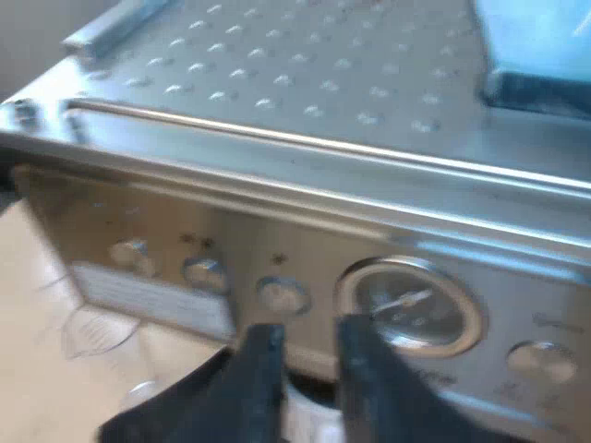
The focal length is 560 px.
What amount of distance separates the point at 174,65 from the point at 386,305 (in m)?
0.126

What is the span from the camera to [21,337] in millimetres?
533

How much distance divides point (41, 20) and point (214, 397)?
55.48 inches

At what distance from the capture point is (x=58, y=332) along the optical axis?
0.534 m

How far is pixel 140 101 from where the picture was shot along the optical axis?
0.669ft

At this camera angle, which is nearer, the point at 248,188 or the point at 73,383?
the point at 248,188

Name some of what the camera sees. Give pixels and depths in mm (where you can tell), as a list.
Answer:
- clear glass [92,332]
- round gauge [416,309]: 184 mm

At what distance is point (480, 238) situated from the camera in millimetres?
154

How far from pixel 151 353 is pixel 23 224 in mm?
258

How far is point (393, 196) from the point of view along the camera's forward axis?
0.161 metres

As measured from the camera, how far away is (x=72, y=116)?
0.648 ft

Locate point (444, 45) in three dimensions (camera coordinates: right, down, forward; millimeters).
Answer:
(57, -75, 229)

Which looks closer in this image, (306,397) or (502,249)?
(502,249)

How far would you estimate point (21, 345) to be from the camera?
1.724ft

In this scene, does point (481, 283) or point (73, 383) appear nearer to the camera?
point (481, 283)

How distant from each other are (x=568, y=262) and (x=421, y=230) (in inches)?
1.50

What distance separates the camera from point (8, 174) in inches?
8.10

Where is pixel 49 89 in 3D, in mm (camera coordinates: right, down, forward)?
(-96, -54, 214)
